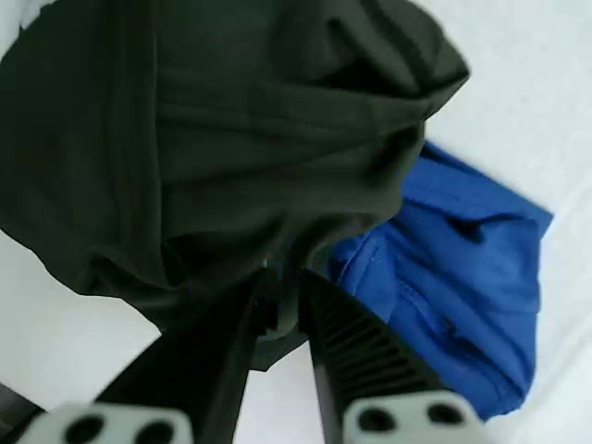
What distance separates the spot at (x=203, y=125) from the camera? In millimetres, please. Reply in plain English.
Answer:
Depth: 141 millimetres.
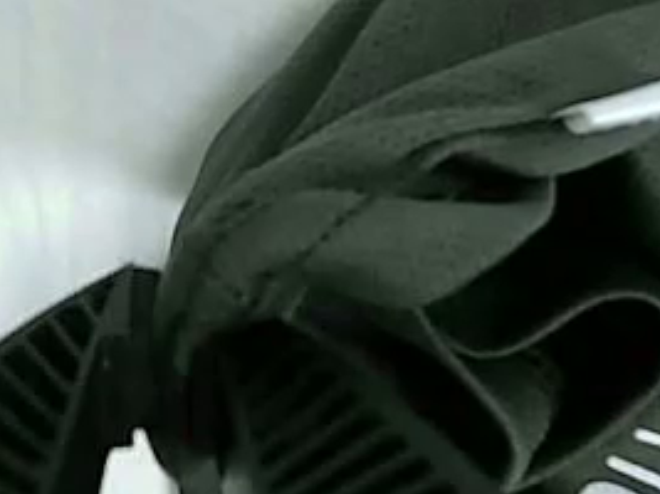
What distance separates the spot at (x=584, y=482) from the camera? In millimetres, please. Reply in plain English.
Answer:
Depth: 180 millimetres.
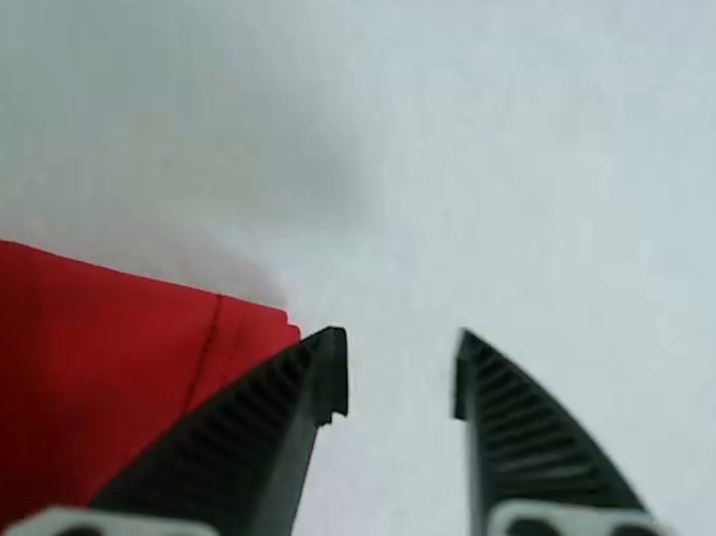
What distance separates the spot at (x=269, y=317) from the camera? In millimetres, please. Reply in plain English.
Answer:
Depth: 165 millimetres.
